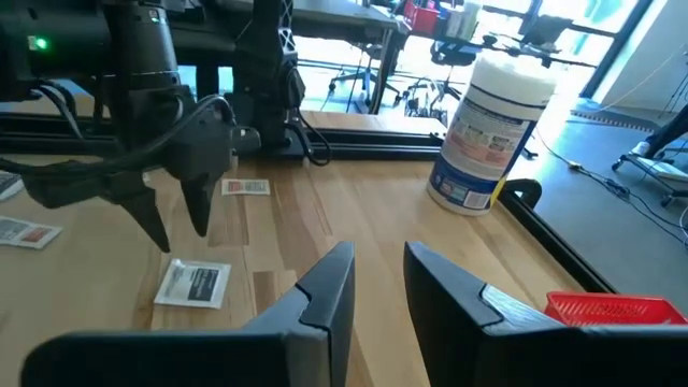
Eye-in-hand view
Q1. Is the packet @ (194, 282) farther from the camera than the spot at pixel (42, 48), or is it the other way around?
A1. The packet @ (194, 282).

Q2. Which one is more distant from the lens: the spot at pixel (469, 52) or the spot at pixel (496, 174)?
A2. The spot at pixel (469, 52).

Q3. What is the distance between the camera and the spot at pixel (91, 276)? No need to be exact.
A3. 32 cm.

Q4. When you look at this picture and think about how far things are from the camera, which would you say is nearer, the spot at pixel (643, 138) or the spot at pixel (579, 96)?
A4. The spot at pixel (643, 138).

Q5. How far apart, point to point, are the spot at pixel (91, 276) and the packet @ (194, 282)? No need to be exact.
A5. 9 cm.

